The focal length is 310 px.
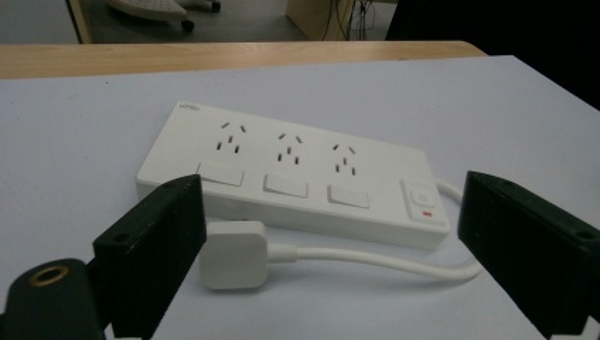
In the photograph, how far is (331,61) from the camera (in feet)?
1.441

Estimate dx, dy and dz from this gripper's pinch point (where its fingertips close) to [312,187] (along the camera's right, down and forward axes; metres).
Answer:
(-0.002, 0.004, 0.098)

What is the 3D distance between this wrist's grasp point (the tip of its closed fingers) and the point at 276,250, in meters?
0.073

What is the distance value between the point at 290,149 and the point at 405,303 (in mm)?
131

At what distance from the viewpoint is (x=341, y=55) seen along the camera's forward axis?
0.461m

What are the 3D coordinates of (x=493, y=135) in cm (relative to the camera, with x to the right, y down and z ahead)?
(23.2, -4.2, 36.7)

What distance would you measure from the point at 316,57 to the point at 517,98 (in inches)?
12.15

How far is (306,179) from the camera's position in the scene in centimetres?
21.5

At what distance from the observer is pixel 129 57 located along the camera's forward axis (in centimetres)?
34.0

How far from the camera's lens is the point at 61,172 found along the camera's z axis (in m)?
0.204

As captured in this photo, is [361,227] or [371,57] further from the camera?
[371,57]

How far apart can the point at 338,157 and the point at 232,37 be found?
161.5 centimetres

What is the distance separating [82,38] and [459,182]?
1.397m

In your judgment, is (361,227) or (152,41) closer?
(361,227)

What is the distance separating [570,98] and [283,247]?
59.1 centimetres

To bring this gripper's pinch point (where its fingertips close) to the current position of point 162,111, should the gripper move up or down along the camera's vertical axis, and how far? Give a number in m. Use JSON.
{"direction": "up", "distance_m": 0.059}

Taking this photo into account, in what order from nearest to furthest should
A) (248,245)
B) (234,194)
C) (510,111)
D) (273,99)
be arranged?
(248,245), (234,194), (273,99), (510,111)

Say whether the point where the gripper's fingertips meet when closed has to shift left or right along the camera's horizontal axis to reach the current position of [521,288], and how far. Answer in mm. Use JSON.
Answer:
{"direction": "right", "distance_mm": 45}

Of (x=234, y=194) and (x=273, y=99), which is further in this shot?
(x=273, y=99)

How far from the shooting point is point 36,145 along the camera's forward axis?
213mm

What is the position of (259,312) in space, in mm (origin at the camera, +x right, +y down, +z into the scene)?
(-23, 80, 173)

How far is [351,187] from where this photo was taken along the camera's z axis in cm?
22.0

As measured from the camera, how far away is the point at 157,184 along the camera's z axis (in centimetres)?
18.7

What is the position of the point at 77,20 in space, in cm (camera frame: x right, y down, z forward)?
(-81.1, -54.4, 110.6)

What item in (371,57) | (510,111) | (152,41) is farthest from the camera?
(152,41)

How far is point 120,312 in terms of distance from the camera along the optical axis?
6.5 centimetres

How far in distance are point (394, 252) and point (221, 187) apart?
130 millimetres
